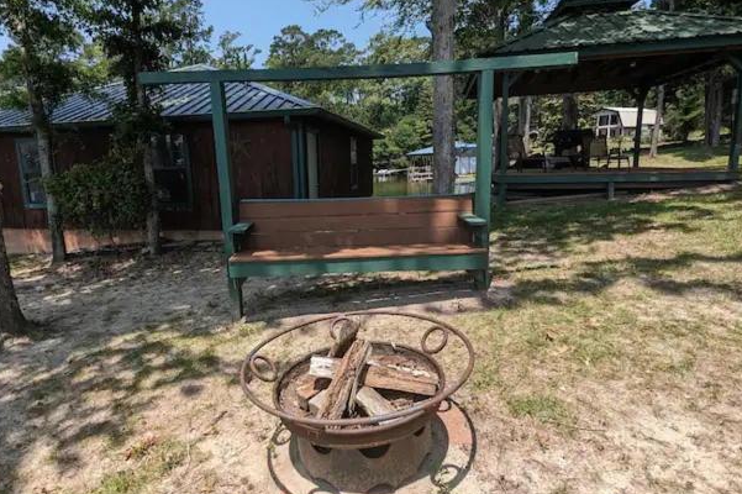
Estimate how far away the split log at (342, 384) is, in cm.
204.5
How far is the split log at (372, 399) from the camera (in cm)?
195.9
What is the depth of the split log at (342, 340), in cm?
232.6
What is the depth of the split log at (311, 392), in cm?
220.3
